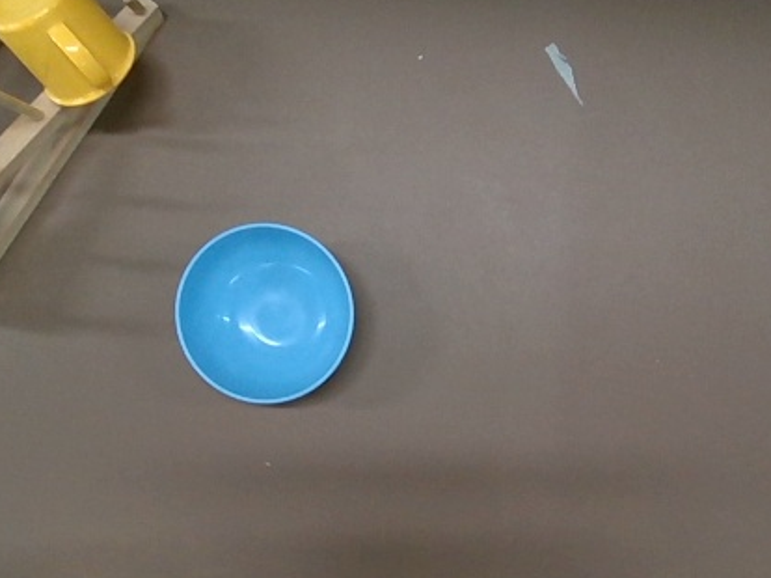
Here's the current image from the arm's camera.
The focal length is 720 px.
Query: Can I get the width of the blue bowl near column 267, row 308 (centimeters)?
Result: 13.4
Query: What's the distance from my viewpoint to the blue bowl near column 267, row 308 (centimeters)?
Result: 57.4
